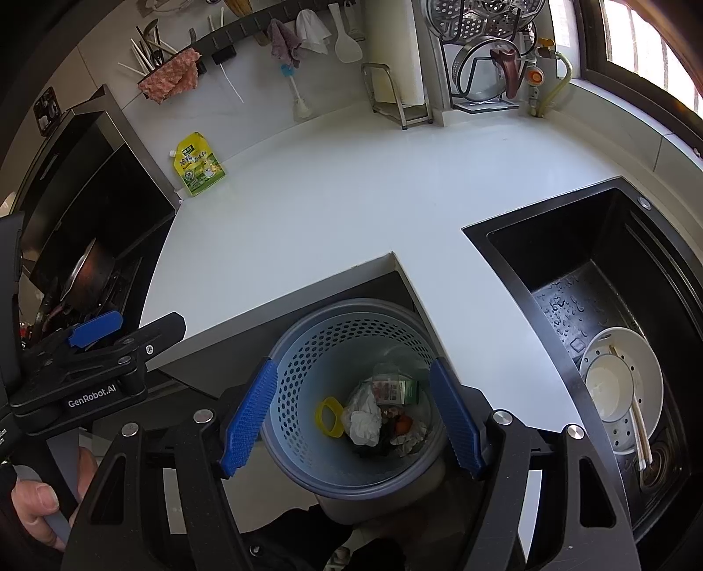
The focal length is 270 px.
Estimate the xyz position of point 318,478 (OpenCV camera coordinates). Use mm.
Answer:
(-43, 223, 283)

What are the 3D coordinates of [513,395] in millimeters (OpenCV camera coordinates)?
(143, 86, 200)

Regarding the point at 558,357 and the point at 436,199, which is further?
the point at 436,199

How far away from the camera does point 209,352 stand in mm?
414

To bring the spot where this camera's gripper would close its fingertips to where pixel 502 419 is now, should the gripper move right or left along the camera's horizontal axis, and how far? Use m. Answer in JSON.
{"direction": "right", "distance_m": 0.047}

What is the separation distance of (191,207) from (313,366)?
1.895ft

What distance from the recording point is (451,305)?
267 millimetres

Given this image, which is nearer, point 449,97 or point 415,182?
point 415,182

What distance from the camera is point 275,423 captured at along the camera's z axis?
34.2cm

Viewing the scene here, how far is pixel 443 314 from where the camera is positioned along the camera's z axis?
265 millimetres

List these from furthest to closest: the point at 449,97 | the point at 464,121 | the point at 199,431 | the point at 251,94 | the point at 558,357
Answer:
1. the point at 251,94
2. the point at 464,121
3. the point at 449,97
4. the point at 558,357
5. the point at 199,431

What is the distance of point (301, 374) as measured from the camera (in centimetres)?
42.8

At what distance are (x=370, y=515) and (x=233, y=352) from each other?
1.399 feet

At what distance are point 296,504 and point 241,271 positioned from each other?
3.130ft

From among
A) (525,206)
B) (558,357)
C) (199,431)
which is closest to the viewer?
(199,431)

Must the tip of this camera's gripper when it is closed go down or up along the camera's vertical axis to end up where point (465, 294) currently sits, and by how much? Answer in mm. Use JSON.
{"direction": "up", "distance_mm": 42}

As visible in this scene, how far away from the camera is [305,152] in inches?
23.32

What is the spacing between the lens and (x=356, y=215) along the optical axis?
0.389 meters

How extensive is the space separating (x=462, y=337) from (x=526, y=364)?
2.77 inches

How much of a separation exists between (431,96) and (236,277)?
1.916ft

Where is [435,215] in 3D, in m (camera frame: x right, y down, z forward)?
(0.113, -0.116, 0.347)

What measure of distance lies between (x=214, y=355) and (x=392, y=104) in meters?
0.709

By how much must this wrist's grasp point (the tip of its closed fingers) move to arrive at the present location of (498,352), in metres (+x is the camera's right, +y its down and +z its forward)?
(0.135, 0.013, 0.097)

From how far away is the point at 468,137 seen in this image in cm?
45.6

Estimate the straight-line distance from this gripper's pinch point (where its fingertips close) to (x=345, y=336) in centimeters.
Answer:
31.1

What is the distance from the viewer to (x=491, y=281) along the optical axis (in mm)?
269

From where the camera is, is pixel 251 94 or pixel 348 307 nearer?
pixel 348 307
